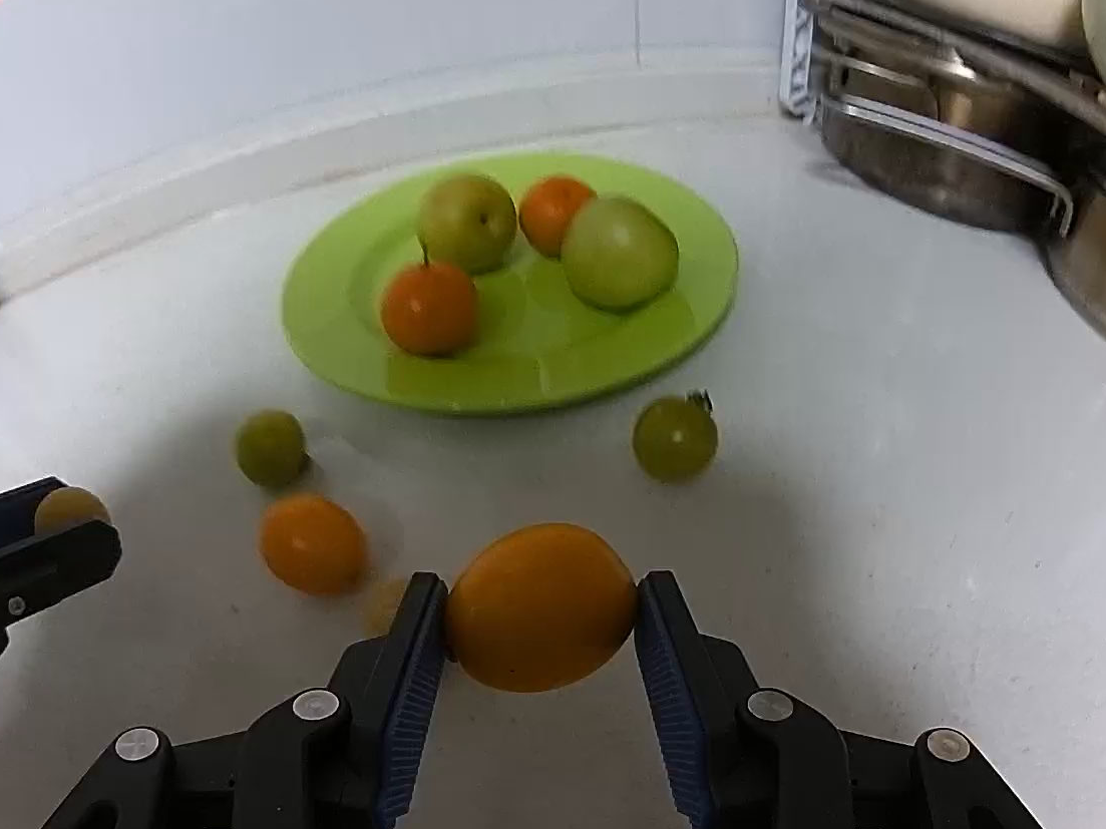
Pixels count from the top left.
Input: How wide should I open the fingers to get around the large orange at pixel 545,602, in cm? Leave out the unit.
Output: 3.6
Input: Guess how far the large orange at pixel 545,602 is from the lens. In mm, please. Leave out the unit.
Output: 107
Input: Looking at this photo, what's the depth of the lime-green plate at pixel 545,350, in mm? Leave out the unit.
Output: 256
